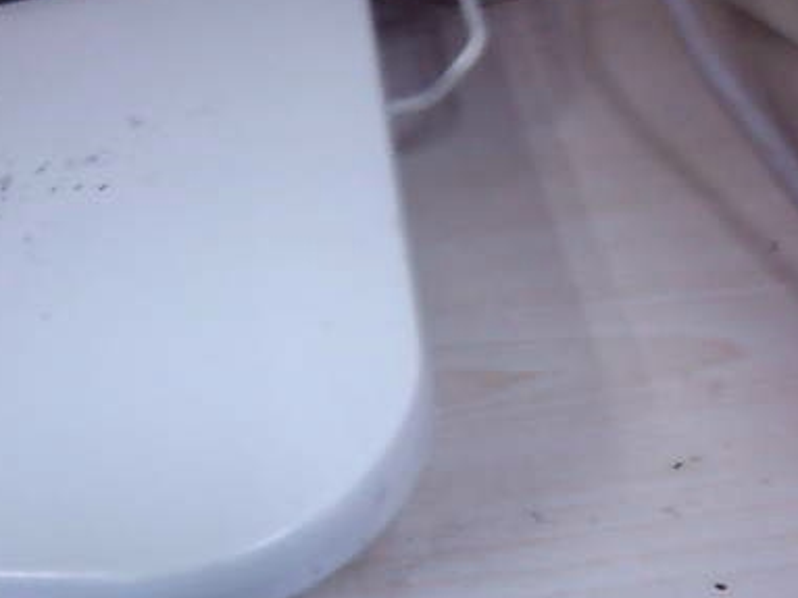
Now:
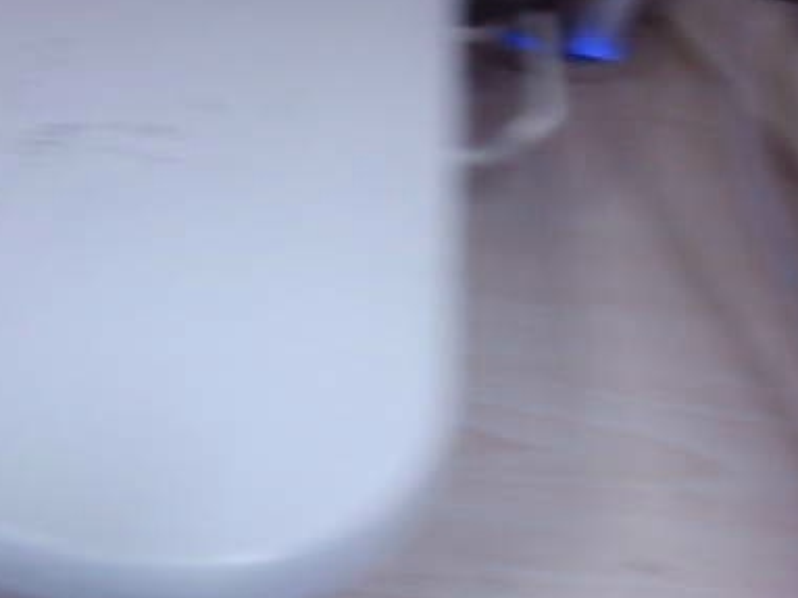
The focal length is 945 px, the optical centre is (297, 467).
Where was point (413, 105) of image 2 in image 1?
[337, 67]
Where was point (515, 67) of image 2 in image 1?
[452, 1]
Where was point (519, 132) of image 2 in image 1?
[454, 67]
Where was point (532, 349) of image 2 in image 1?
[519, 276]
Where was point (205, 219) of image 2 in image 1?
[154, 233]
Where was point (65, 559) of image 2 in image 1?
[80, 592]
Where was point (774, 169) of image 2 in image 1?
[731, 33]
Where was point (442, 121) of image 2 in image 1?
[369, 75]
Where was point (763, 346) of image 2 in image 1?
[755, 214]
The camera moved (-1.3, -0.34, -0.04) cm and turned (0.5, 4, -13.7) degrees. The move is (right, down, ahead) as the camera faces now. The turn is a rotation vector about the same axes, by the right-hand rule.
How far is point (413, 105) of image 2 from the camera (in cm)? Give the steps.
Same point in image 1: (337, 67)
Lens distortion: small
Corrected for the turn = (337, 67) rotated by (-0.5, -4, 13.7) degrees = (364, 91)
Disparity in x = 364 − 413 = -49 px
Pixels from centre = 364 − 297 = 67 px
Depth = (focal length × move right − pixels from centre × move ahead) ÷ disparity = (945 × (-1.3) − 67 × (-0.04)) ÷ (-49) = (-1228.5 − (-2.68)) ÷ (-49) = -1225.82 ÷ (-49) = 25.0 cm
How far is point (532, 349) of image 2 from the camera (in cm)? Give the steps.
Same point in image 1: (519, 276)
Lens distortion: small
Corrected for the turn = (519, 276) rotated by (-0.5, -4, 13.7) degrees = (488, 337)
Disparity in x = 488 − 532 = -44 px
Pixels from centre = 488 − 297 = 191 px
Depth = (focal length × move right − pixels from centre × move ahead) ÷ disparity = (945 × (-1.3) − 191 × (-0.04)) ÷ (-44) = (-1228.5 − (-7.64)) ÷ (-44) = -1220.86 ÷ (-44) = 27.7 cm
